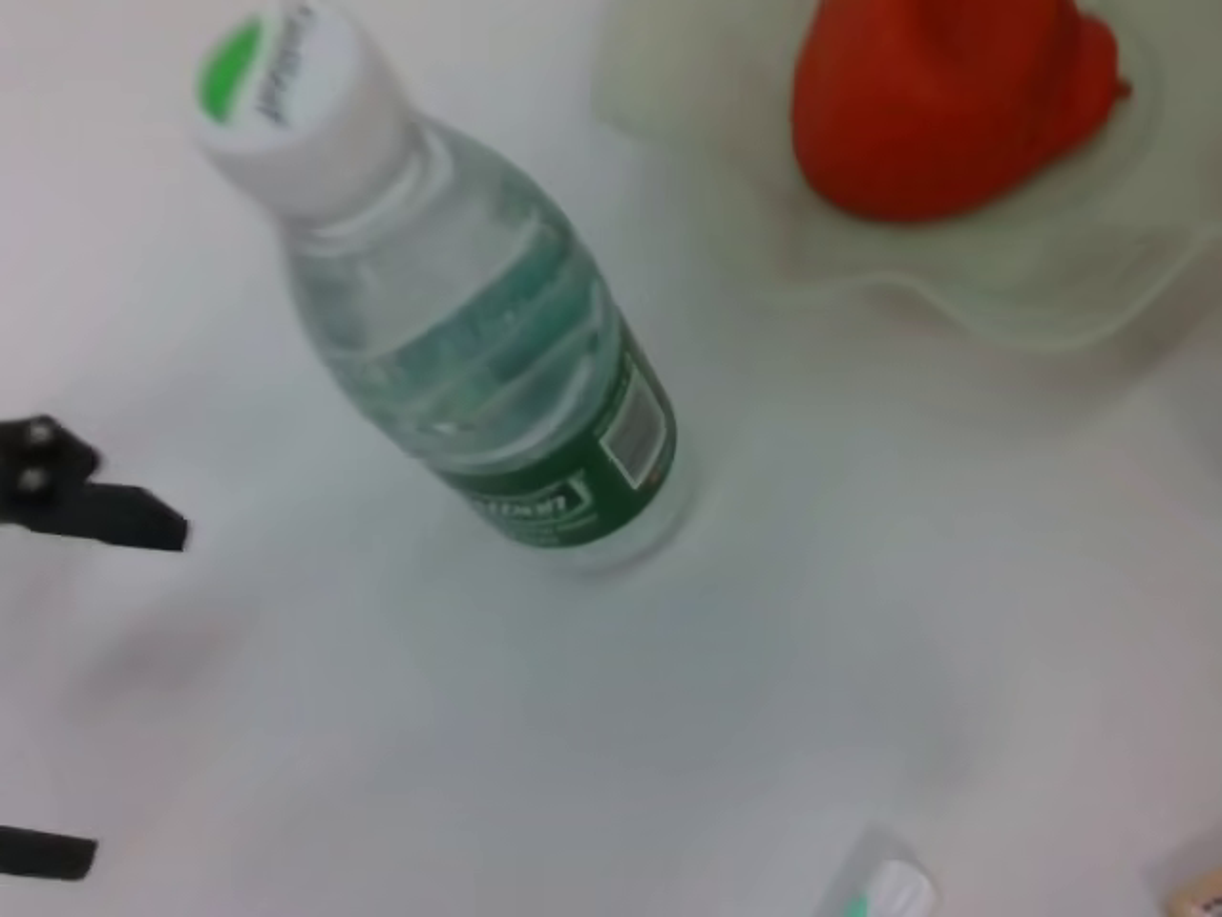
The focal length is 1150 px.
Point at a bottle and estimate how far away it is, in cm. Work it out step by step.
Position in the image: (478, 363)
Edge pixels: (318, 352), (546, 199)
Span in the image = √((546 − 318)² + (352 − 199)²) = 275 px
Actual span ≈ 5.4 cm
Distance from the camera = focal length × actual span ÷ span in the image = 1150 × 5.4 ÷ 275 = 22.6 cm
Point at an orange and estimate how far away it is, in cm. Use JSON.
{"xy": [946, 96], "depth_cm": 29.5}
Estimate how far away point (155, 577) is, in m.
0.36
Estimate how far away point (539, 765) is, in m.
0.30
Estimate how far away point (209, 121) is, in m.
0.18
